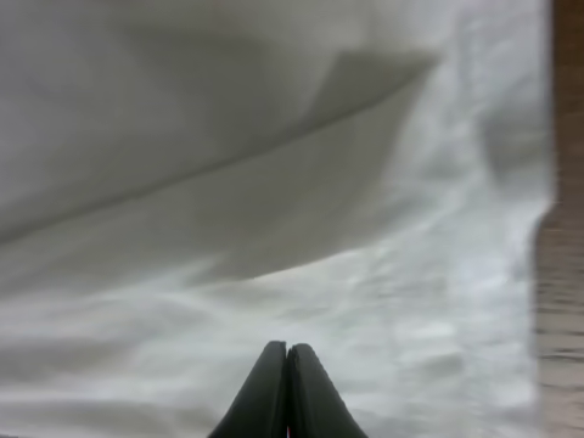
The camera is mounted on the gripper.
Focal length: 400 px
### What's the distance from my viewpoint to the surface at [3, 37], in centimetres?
Roughly 13.6 cm.

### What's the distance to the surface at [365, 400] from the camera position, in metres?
0.140 m or so.

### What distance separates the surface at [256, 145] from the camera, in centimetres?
12.6 cm from the camera.

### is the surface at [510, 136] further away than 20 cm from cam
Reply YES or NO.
NO

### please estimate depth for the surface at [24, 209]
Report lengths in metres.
Roughly 0.153 m from the viewpoint.

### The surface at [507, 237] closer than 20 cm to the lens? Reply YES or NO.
YES

